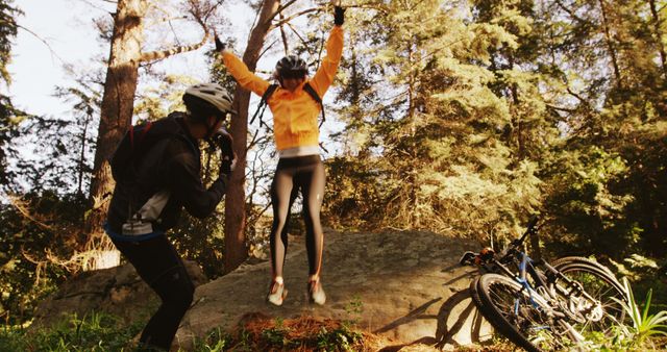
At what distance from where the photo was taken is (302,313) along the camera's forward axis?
402cm

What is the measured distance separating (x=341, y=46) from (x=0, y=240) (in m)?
13.3

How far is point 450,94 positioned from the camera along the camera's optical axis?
1251 cm

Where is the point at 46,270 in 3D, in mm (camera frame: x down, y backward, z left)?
(2660, -12320, 8099)

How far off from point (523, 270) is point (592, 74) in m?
15.9

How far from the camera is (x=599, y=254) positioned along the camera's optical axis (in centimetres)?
1499

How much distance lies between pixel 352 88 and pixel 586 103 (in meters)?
8.63

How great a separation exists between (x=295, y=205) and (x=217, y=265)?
3.82 meters

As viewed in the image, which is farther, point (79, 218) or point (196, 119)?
point (79, 218)

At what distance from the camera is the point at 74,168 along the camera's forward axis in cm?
1767

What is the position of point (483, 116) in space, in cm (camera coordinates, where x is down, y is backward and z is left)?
(-186, -1352, -463)

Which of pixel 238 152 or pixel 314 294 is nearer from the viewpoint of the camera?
pixel 314 294

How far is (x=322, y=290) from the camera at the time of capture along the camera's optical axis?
4352mm

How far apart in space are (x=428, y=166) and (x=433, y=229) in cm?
182

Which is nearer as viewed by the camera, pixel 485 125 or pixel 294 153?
pixel 294 153

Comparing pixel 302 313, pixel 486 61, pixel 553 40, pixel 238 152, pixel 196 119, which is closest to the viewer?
pixel 196 119

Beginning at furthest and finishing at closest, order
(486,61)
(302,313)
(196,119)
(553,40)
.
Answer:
(553,40)
(486,61)
(302,313)
(196,119)

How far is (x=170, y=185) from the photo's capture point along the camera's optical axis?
285 cm

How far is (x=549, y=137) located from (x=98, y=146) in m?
15.7

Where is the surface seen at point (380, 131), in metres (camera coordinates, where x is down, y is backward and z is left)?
(-1.32, -12.97, -1.41)

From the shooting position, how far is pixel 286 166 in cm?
426

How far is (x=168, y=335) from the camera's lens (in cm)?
307

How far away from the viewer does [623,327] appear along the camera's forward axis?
11.6 ft
